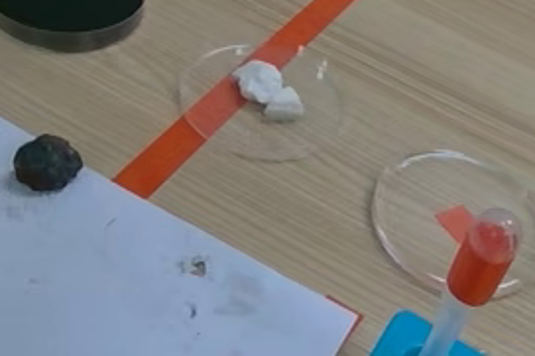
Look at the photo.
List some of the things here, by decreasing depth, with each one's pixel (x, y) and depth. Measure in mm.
white chalk piece: [256, 81]; 406 mm
white chalk piece: [286, 105]; 402 mm
clear petri dish: [248, 132]; 396 mm
dark rock: [48, 164]; 337 mm

